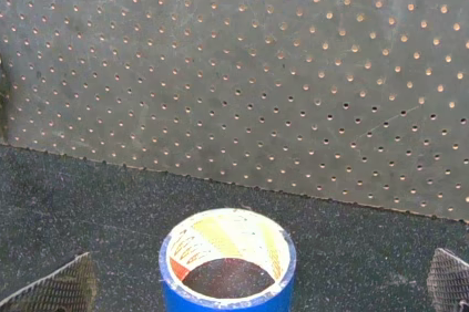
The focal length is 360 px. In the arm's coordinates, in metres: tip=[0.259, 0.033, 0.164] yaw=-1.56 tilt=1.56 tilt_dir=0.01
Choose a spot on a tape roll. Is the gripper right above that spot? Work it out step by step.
Tape roll: pixel (228, 268)
Where the gripper would land: below the image
Error right in the image ≈ -0.023 m
Error up in the image ≈ 0.136 m
Image right, in the arm's axes = (cos(yaw), sin(yaw)) = (cos(-1.56), sin(-1.56)) = (0.011, -1.000)
Image up, in the arm's axes = (-sin(yaw), cos(yaw)) = (1.000, 0.011)
Move = error right × image right + error up × image up = -0.023 × (0.011, -1.000) + 0.136 × (1.000, 0.011) = (0.136, 0.024) m
Target = tip + move = (0.259, 0.033) + (0.136, 0.024) = (0.395, 0.057) m
Length of the move = √(0.136² + 0.024²) = 0.138 m
Lined up (within 0.02 m)? 0.138 ≥ 0.02, so no
